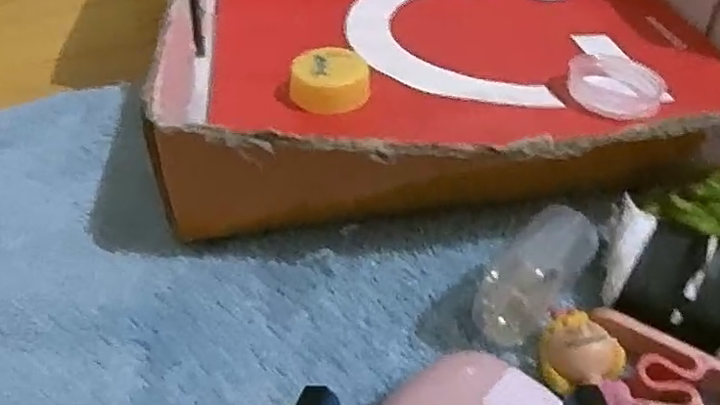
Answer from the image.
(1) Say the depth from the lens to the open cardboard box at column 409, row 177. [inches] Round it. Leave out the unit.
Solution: 6
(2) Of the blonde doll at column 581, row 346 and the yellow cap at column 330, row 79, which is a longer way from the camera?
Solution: yellow cap
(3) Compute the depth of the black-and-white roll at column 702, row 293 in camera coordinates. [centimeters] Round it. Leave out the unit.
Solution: 16
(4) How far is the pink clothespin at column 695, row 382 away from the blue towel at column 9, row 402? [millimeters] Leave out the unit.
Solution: 187
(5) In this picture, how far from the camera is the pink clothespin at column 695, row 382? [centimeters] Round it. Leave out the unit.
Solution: 15
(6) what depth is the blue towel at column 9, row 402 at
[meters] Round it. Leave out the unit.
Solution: 0.13
